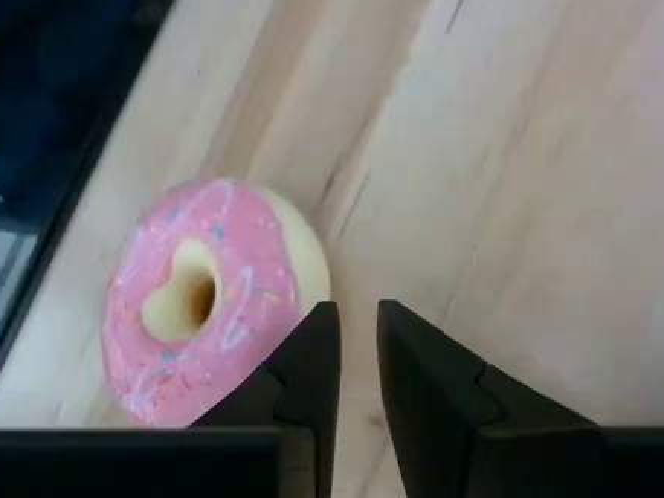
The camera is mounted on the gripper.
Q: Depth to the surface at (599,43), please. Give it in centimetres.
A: 14.3
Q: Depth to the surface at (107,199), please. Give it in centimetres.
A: 23.7
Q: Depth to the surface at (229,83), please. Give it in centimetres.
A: 21.6
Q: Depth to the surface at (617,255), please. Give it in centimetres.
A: 12.7
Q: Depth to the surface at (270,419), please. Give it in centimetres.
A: 6.0
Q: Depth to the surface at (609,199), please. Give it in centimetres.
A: 13.2
